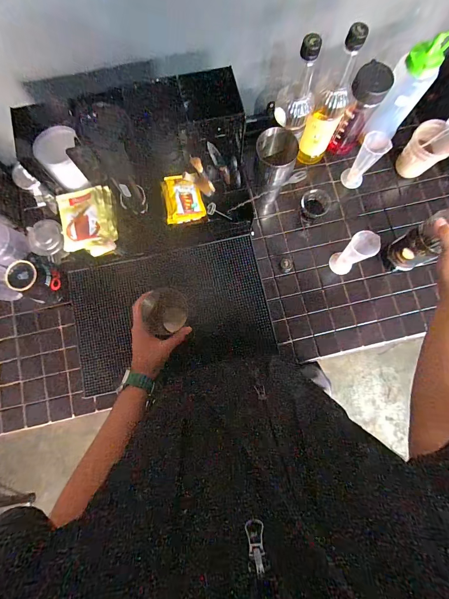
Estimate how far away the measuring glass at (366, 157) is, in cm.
64.9
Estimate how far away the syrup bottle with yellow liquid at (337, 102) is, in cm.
58.0
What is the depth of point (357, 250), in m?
0.583
